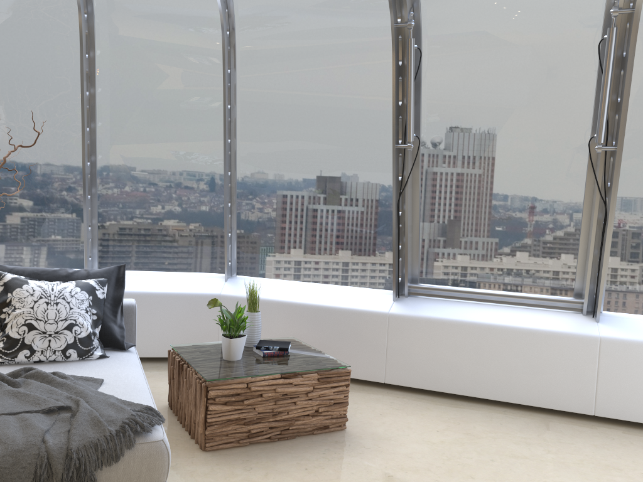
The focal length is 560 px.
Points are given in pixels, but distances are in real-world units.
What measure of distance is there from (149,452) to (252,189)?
3.17 meters

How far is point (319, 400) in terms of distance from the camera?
348cm

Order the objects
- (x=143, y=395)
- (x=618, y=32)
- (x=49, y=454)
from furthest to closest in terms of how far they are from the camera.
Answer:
(x=618, y=32), (x=143, y=395), (x=49, y=454)

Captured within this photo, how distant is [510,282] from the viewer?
15.1 feet

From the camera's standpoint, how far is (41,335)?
10.4 feet

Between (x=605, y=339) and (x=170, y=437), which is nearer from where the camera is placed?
(x=170, y=437)

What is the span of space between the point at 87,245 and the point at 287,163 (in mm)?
1907

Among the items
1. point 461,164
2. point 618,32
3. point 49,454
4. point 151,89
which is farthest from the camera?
point 151,89

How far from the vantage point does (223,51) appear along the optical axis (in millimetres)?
4526

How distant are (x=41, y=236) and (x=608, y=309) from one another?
490 centimetres

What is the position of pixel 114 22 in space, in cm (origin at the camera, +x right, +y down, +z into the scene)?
(-169, -178, 454)

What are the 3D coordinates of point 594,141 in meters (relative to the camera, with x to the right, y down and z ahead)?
(1.98, -0.72, 4.04)

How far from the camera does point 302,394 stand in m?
3.45

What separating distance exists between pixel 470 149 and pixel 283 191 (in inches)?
66.3

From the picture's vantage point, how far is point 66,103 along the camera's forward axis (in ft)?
15.5

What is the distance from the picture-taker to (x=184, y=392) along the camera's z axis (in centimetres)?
349

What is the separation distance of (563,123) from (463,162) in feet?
2.53

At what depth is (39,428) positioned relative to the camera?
220 cm

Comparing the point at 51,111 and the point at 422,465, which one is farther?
the point at 51,111

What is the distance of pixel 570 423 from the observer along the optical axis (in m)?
3.97

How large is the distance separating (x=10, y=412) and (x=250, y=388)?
1288 millimetres

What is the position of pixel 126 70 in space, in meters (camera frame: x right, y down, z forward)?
(-1.65, -1.44, 4.72)

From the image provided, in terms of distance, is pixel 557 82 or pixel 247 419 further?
pixel 557 82
